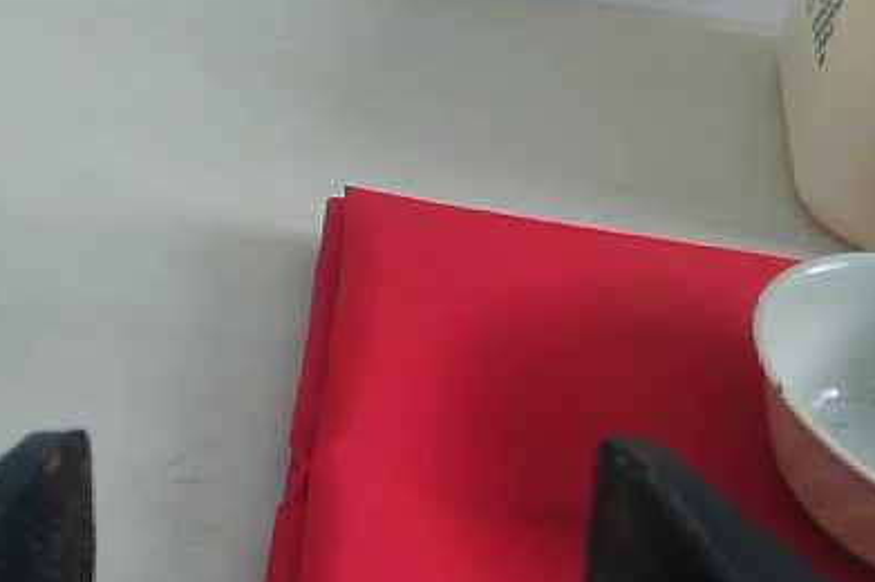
Input: Question for the scene: gripper goes 40 centimetres ahead in its facing direction — is the red cloth at <484, 345> still beyond it?
Output: No.
Input: Does the end effector need a leftward or rightward shift to align with the red cloth at <484, 345>?
Output: Right.
